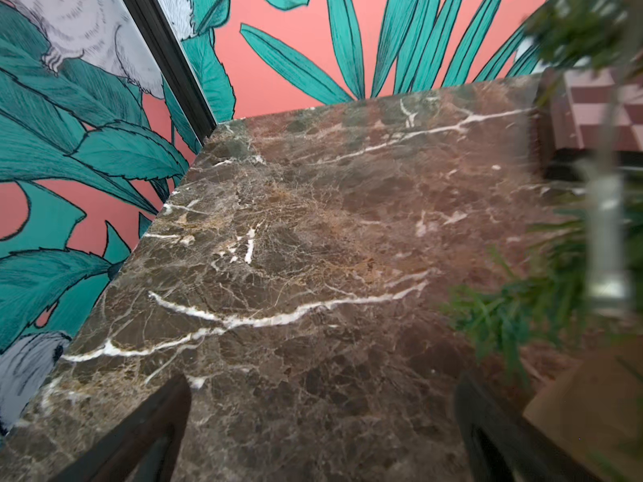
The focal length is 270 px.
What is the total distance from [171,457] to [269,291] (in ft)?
0.421

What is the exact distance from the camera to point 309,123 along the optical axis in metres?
0.369

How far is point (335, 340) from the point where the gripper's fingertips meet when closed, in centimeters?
8.2

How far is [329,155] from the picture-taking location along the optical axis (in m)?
0.312

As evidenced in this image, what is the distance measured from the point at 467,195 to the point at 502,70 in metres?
0.267

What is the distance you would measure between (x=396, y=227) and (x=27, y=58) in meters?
0.363

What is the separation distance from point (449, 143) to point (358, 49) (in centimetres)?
20.1

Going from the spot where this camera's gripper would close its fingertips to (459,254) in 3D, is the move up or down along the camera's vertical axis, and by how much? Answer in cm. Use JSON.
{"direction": "up", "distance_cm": 3.9}

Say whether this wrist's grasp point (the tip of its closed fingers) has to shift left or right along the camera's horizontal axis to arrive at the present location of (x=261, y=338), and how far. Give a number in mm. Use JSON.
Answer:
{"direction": "left", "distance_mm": 41}

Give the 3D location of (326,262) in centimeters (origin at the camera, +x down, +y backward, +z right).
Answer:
(1.6, -21.7, 0.4)

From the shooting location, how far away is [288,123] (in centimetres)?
38.4

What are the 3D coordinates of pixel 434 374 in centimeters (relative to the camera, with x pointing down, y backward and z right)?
(7.0, -15.3, 6.3)

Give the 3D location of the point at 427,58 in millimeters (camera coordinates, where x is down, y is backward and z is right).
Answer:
(-240, -372, 149)

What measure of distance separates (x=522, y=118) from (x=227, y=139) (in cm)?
36.4

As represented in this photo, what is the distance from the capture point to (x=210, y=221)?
0.280m

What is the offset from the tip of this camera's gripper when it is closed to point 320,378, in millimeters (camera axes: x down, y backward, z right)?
(29, -67, -1)

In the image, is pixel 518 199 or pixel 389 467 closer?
pixel 389 467

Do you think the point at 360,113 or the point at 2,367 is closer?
the point at 2,367

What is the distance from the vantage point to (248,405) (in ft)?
0.534

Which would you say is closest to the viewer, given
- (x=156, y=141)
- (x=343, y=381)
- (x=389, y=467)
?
(x=389, y=467)

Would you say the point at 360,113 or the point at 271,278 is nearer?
the point at 271,278

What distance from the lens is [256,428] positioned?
0.155 meters

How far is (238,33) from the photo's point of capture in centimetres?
37.6

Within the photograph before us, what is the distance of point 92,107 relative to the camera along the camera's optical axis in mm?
300

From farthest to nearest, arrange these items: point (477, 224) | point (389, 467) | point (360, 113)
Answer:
1. point (360, 113)
2. point (477, 224)
3. point (389, 467)

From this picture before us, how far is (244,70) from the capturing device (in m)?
0.409

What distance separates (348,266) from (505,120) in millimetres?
236
